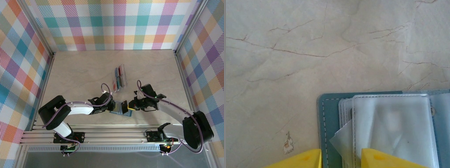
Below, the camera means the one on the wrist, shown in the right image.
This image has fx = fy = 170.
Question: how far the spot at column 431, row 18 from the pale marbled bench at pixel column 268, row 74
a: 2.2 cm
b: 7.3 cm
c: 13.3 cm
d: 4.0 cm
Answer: c: 13.3 cm

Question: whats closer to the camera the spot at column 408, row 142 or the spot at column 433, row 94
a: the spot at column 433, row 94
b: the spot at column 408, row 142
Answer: b: the spot at column 408, row 142

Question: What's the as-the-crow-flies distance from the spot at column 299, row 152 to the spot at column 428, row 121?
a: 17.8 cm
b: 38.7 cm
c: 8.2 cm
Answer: c: 8.2 cm

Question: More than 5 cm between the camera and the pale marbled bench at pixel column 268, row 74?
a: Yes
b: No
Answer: a: Yes

